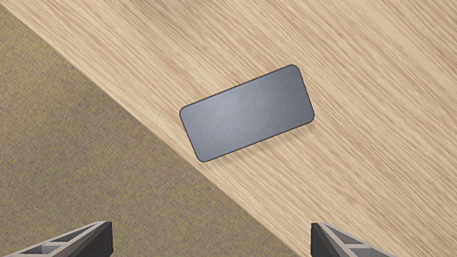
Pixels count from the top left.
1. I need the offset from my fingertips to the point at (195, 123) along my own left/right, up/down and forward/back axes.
Left 3.9 cm / up 2.7 cm / forward 21.2 cm
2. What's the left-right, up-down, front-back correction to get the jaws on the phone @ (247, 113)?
Right 2.4 cm / up 4.0 cm / forward 21.2 cm
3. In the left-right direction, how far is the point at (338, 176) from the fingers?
Right 13.9 cm
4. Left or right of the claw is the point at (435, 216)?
Right
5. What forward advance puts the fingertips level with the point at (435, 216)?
23.0 cm
